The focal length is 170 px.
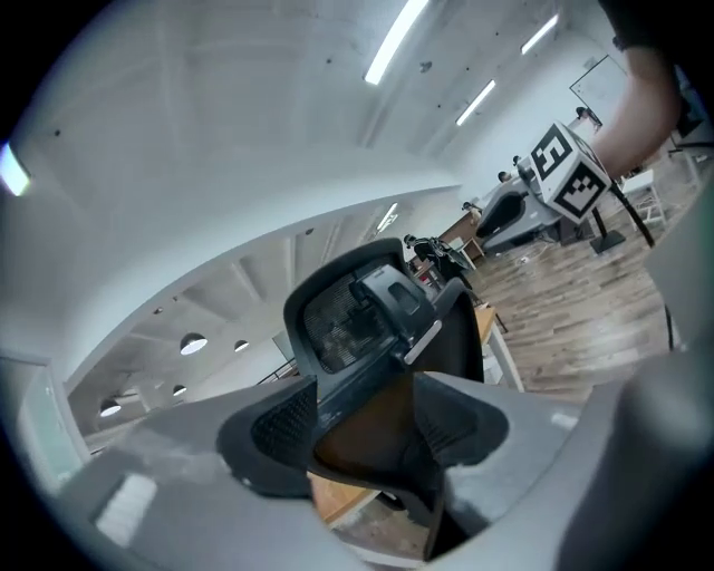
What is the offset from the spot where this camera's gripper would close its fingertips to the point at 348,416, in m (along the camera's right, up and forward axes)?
(-0.023, -0.118, 0.080)

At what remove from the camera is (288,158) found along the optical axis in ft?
5.83

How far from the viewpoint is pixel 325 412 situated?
0.599ft

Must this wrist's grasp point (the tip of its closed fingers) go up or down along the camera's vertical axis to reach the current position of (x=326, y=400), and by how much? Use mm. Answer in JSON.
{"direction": "down", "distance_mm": 94}

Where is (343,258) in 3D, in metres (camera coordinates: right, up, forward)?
(-0.028, 0.048, 0.277)

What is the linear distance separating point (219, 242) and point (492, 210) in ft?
6.08

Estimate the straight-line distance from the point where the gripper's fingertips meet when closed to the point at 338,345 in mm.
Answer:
159

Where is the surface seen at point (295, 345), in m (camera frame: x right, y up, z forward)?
(-0.104, -0.094, 0.254)

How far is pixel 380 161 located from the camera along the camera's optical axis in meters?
2.56

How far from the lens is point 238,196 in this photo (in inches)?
56.67

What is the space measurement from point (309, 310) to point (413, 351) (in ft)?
0.55

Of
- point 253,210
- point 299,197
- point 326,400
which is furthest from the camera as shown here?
point 299,197

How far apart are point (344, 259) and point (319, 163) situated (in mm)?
2434

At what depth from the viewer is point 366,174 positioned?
91.01 inches

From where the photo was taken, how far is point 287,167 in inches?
69.17

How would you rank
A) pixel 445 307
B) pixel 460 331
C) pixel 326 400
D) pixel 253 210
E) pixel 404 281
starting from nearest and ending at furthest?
pixel 326 400 → pixel 404 281 → pixel 445 307 → pixel 460 331 → pixel 253 210

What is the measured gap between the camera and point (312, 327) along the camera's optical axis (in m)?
0.26

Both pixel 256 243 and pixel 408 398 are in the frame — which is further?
pixel 256 243

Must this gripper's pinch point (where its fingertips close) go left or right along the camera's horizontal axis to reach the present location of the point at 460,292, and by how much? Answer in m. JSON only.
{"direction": "right", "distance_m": 0.223}

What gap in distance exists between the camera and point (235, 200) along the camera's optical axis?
4.664 ft

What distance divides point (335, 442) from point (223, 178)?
2.38 m

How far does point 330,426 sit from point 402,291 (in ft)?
0.67

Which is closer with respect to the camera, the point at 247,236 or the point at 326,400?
the point at 326,400

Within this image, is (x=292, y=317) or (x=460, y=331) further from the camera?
(x=460, y=331)

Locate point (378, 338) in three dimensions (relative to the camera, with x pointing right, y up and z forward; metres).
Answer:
(0.029, -0.079, 0.250)

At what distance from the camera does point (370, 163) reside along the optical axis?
2424mm

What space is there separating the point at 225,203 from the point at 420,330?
6.837 feet
